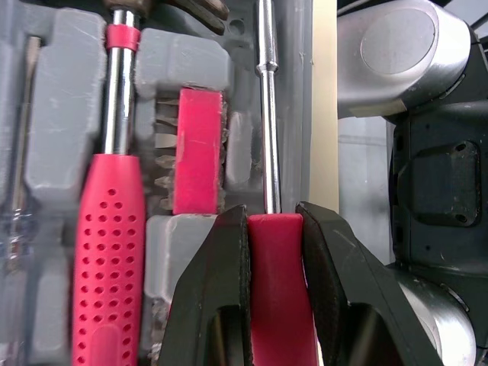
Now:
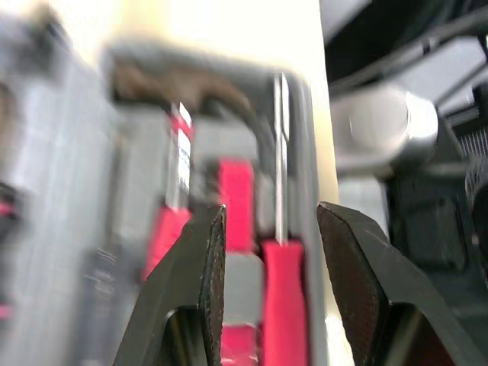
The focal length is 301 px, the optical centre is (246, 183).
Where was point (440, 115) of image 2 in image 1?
[474, 38]
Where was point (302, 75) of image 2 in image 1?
out of view
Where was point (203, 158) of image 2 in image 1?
[151, 84]
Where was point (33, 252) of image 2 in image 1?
out of view
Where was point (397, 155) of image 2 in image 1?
[413, 90]
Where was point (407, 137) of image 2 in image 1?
[429, 66]
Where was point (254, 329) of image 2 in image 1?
hidden
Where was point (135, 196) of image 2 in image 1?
[57, 136]
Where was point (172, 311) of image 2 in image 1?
on the gripper
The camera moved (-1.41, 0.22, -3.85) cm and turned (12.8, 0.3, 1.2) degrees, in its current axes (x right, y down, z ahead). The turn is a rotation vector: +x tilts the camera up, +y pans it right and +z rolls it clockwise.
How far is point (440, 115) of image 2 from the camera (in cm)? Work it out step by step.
In image 1: (474, 38)
Lens distortion: small
Without the rotation = (474, 38) rotated by (-12.8, -0.3, -1.2) degrees = (452, 110)
Shift in x = 452 − 440 = 12 px
Pixels from centre = 452 − 246 = 206 px
Depth = (focal length × move right − pixels from centre × move ahead) ÷ shift = (301 × (-1.41) − 206 × (-3.85)) ÷ 12 = (-424.41 − (-793.1)) ÷ 12 = 368.69 ÷ 12 = 30.7 cm
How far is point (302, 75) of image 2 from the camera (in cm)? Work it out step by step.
In image 1: out of view, so can't triangulate
Estimated depth ≈ 20.6 cm
